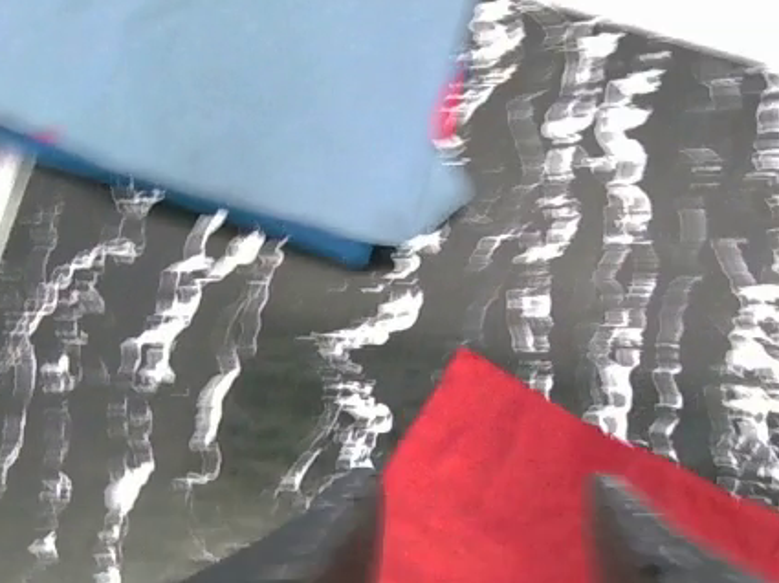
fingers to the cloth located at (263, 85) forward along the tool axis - 33 cm
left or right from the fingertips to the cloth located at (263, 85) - Left
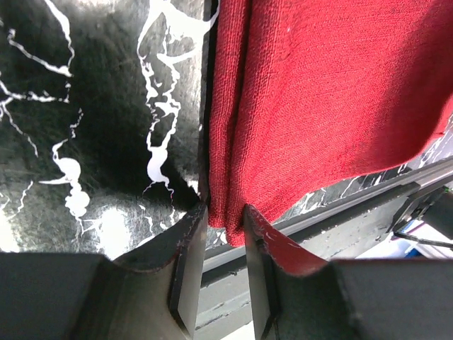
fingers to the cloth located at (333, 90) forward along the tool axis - 4 cm
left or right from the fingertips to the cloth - Right
